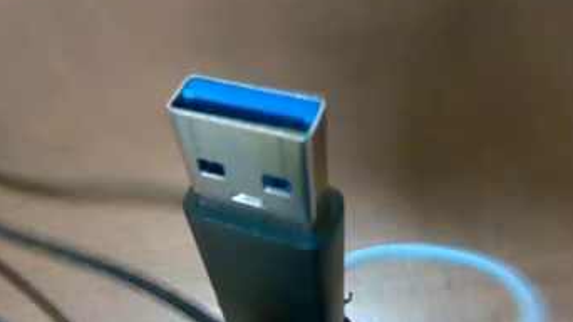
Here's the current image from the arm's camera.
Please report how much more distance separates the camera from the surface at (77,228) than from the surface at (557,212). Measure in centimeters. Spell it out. Three centimetres
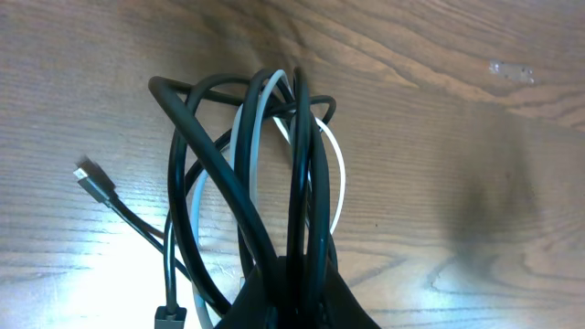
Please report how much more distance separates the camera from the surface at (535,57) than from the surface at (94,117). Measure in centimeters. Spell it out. Sixteen centimetres
